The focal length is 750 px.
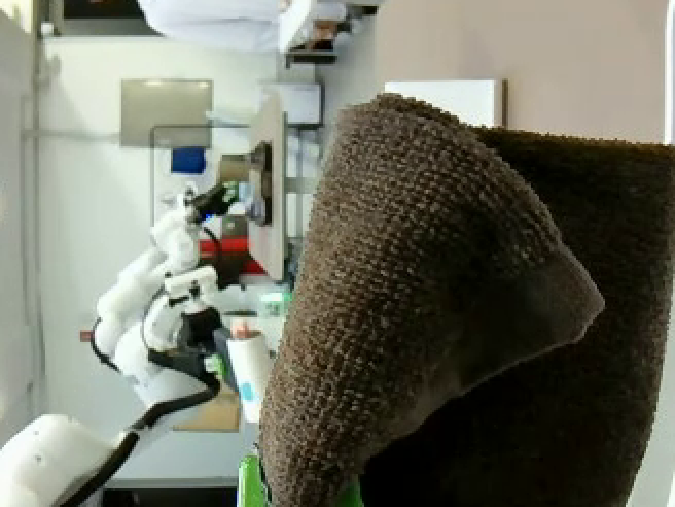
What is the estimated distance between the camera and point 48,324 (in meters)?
5.933

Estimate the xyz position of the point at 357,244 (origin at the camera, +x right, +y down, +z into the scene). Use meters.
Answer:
(0.003, -0.001, 0.118)

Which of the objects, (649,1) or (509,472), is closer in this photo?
(509,472)

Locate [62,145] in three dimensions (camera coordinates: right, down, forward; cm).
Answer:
(-228.6, -91.9, 598.2)

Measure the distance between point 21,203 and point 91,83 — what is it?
1206 mm

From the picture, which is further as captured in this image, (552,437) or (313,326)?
(552,437)

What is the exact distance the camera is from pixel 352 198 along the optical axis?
0.122 meters

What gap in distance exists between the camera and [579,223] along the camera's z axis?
5.84 inches

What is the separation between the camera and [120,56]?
607.8 cm

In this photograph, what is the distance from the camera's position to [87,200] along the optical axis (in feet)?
19.721

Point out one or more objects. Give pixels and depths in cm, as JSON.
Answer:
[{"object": "cloth", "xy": [476, 320], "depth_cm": 12.3}]

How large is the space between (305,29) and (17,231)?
14.018 feet

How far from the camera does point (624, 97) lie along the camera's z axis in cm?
46.3

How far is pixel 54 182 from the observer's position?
5.962m

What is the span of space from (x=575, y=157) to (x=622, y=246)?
0.021 m

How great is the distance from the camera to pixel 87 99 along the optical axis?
602.8cm

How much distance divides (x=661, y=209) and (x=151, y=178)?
620.4cm

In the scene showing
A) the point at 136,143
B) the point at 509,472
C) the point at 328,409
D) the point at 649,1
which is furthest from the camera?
the point at 136,143
